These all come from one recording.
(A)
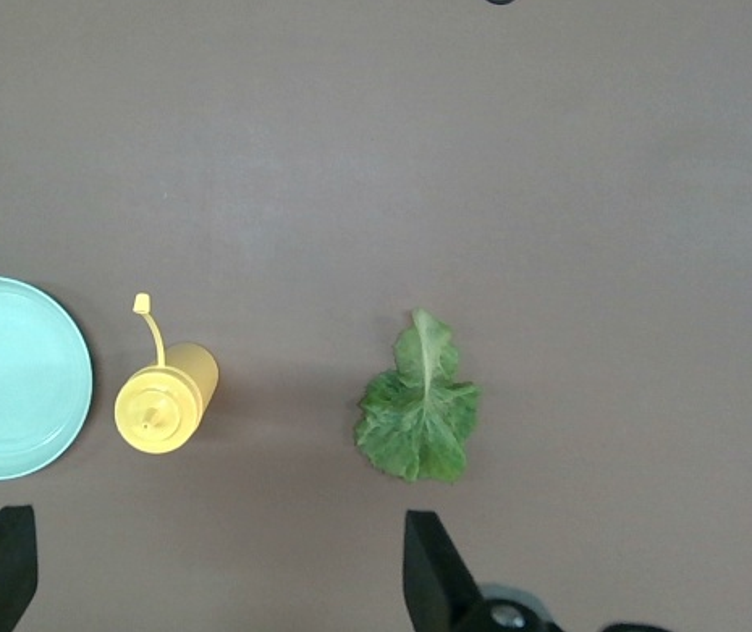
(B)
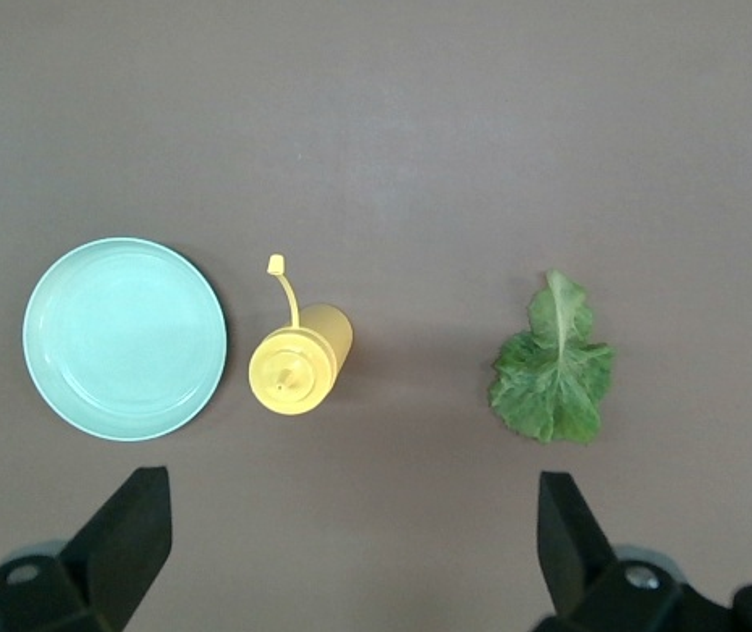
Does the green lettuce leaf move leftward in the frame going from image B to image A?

Yes.

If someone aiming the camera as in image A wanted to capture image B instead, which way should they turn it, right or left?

Left.

